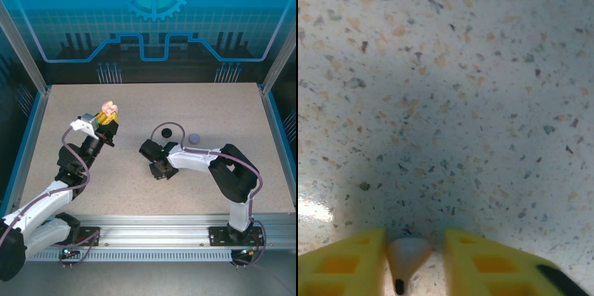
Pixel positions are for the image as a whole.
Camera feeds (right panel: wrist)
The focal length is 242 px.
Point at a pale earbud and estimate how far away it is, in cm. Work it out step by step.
Location: (408, 254)
Edges: (387, 251), (416, 270)
Size in the image = √((416 − 387)² + (270 − 251)²) = 35 px
Actual size ≈ 1.3 cm
Depth = focal length × actual size / size in the image = 242 × 1.3 / 35 = 9.0 cm
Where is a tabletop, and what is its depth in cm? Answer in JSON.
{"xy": [409, 92], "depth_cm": 8.2}
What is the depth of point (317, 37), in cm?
7.7
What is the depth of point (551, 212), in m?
0.096
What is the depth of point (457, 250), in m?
0.072
